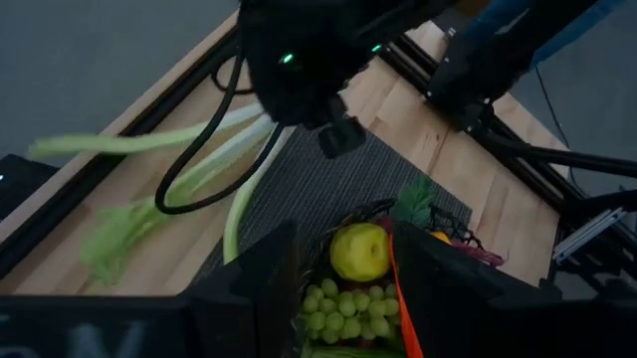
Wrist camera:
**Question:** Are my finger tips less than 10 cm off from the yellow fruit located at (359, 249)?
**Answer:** no

